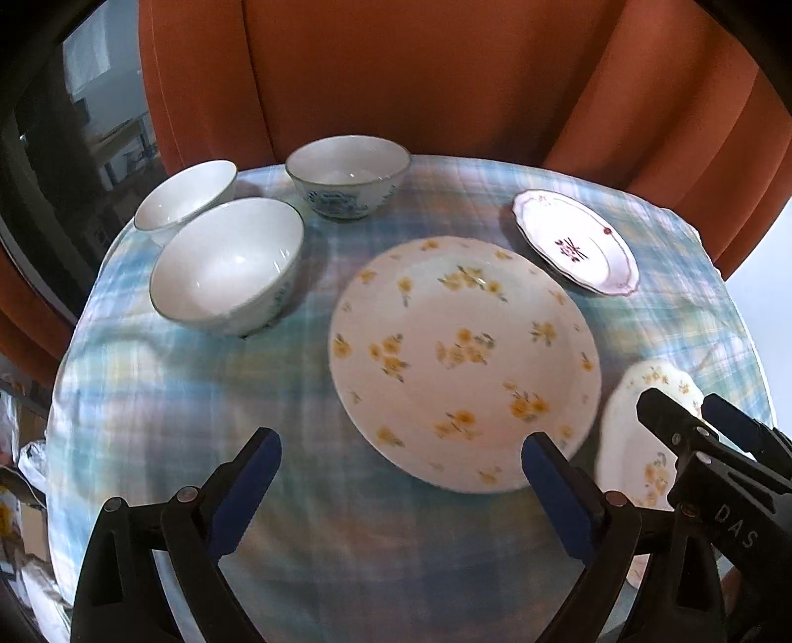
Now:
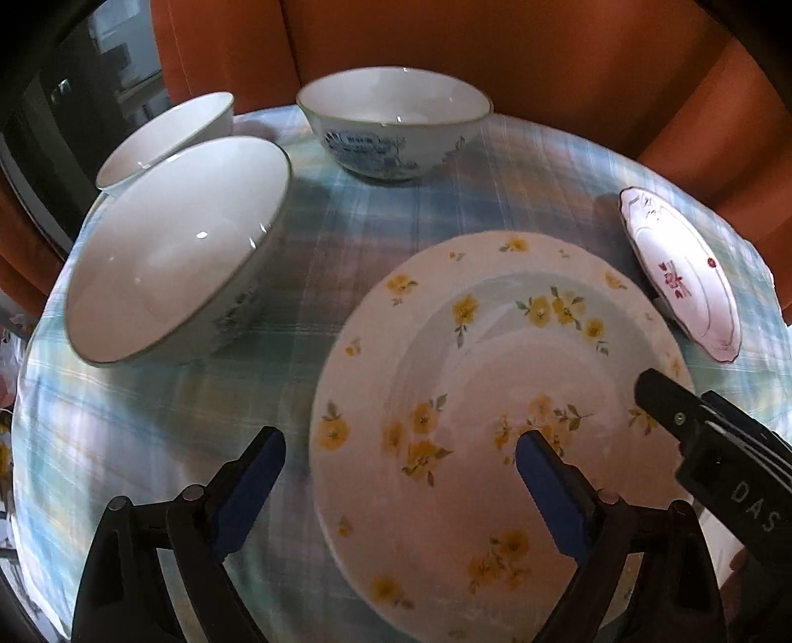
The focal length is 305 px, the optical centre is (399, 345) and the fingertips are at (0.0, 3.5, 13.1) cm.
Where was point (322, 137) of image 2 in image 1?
[306, 195]
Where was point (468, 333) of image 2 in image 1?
[410, 298]
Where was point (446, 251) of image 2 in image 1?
[389, 255]
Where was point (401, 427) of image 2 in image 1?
[378, 348]
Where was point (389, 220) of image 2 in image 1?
[353, 244]
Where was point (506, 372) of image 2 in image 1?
[438, 317]
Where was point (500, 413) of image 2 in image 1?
[437, 341]
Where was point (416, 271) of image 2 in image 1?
[373, 267]
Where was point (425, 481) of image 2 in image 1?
[397, 379]
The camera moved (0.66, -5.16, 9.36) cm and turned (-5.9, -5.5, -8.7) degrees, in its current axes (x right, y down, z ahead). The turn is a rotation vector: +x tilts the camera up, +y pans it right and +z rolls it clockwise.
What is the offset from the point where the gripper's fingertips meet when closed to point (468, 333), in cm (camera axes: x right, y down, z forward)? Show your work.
Match in image 1: (410, 298)
Lens distortion: small
Corrected for the turn = (410, 298) rotated by (5.9, 5.5, 8.7) degrees = (450, 269)
Shift in y = 269 - 333 = -64 px
Pixels from centre = 269 - 345 = -76 px
Depth = (focal length × move down - pixels from centre × move ahead) / shift = (305 × (-5.16) - (-76) × 9.36) / (-64) = (-1573.8 - (-711.36)) / (-64) = -862.44 / (-64) = 13.5 cm
Right of the camera = (x - centre x) × depth / focal length = (468 - 399) × 13.5 / 305 = 3.1 cm
Down from the camera = (y - centre y) × depth / focal length = (333 - 345) × 13.5 / 305 = -0.5 cm
Offset = (right, down, depth) - fingertips = (3.1, -0.5, 13.5) - (0.0, 3.5, 13.1) = (3.1, -4.0, 0.4) cm
Between the fingers? no
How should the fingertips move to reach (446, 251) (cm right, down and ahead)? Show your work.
Match in image 1: (389, 255)
Lens distortion: small
Corrected for the turn = (389, 255) rotated by (5.9, 5.5, 8.7) degrees = (435, 221)
Shift in y = 221 - 251 = -30 px
Pixels from centre = 221 - 345 = -124 px
Depth = (focal length × move down - pixels from centre × move ahead) / shift = (305 × (-5.16) - (-124) × 9.36) / (-30) = (-1573.8 - (-1160.64)) / (-30) = -413.16 / (-30) = 13.8 cm
Right of the camera ≈ 2.2 cm
Down from the camera ≈ -4.4 cm
Offset = (right, down, depth) - fingertips = (2.2, -4.4, 13.8) - (0.0, 3.5, 13.1) = (2.2, -7.9, 0.7) cm
Between the fingers? no
